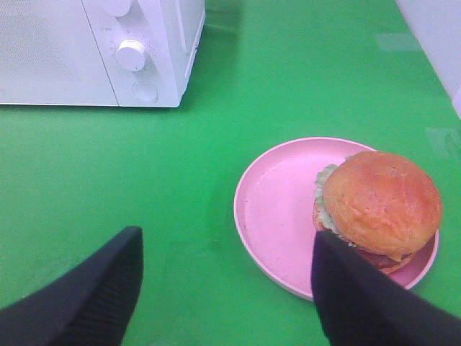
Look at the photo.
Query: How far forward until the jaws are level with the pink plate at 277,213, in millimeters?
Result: The axial distance from the jaws to the pink plate at 277,213 is 259 millimeters.
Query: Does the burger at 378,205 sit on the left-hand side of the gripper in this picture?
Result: no
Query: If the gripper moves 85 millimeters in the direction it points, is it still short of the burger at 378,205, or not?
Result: yes
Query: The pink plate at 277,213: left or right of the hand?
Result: For alignment with the pink plate at 277,213, the direction of travel is right.
